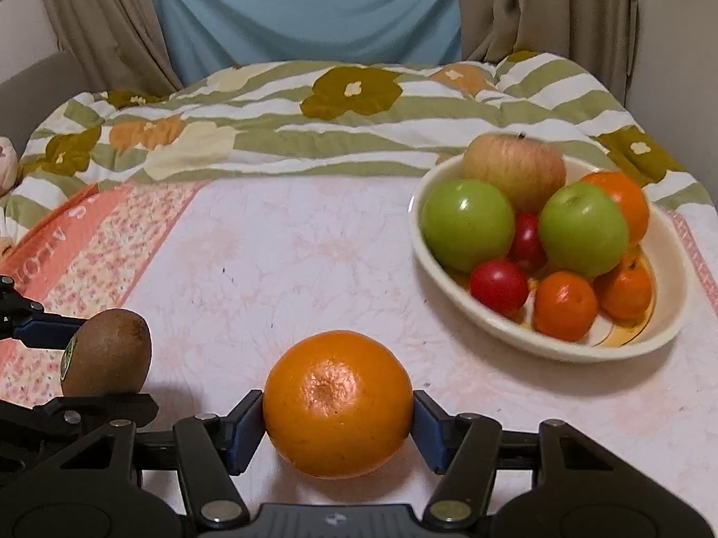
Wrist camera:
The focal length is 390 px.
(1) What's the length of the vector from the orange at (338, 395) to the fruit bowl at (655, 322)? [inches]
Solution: Approximately 7.8 in.
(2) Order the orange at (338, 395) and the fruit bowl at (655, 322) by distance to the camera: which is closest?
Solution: The orange.
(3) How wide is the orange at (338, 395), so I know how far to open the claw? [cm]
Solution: Approximately 5.1 cm.
